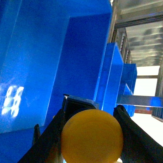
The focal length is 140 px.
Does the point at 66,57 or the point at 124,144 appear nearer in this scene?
the point at 124,144

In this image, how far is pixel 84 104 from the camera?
0.12 meters

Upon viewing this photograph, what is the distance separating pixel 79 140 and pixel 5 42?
131 mm

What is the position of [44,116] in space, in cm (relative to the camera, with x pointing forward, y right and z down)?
(47.3, -13.0, 12.4)

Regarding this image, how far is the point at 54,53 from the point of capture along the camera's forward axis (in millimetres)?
487

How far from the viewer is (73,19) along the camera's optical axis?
54.1 centimetres

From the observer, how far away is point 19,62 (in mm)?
354

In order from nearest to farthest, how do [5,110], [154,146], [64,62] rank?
[154,146]
[5,110]
[64,62]

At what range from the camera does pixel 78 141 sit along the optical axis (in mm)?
74

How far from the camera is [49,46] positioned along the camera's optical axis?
1.500ft

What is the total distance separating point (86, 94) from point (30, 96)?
0.18 m

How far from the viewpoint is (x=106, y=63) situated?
63.2 centimetres

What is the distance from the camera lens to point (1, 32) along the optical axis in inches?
5.47

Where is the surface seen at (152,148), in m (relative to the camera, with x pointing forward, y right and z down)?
(0.063, 0.032, 0.030)

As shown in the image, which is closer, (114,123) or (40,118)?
(114,123)

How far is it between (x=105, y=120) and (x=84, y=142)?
0.02m
